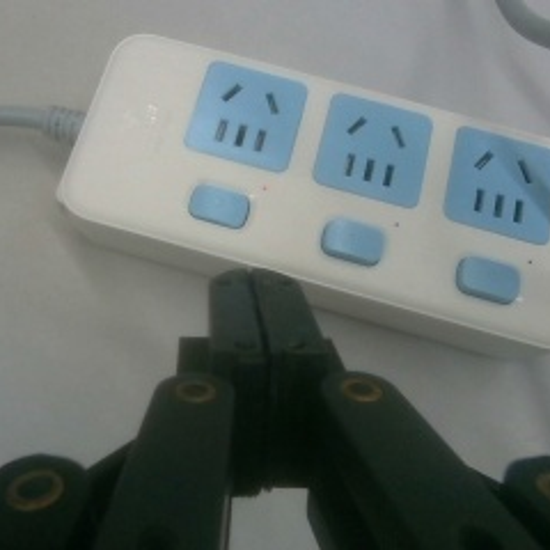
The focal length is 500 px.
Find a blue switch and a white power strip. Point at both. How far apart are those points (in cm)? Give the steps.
Blue switch: pixel (486, 278), depth: about 14.8 cm
White power strip: pixel (255, 166), depth: about 15.7 cm
Offset in the image plane: about 7.7 cm
Depth offset = 15.7 - 14.8 = 0.9 cm
Straight-line distance = sqrt(offset in the image plane^2 + depth offset^2) = sqrt(7.7^2 + 0.9^2) = 7.8 cm
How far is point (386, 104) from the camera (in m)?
0.165
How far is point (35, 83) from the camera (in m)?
0.196
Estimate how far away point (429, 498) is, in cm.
5.1
